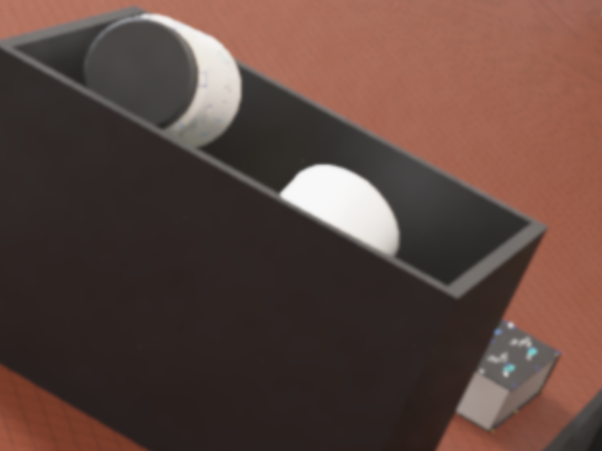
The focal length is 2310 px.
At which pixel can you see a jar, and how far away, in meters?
(165, 76), 1.317 meters

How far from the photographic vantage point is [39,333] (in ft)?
4.32

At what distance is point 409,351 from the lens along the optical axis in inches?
48.81

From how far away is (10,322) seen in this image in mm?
1320

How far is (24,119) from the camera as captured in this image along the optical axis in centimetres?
129.2

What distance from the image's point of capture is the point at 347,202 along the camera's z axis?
1.32 meters

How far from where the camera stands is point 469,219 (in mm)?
1416

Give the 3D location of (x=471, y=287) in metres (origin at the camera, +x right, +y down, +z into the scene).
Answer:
(0.092, 0.034, 1.250)

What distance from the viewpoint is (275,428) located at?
1276mm

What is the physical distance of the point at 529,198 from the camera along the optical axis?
6.793 feet
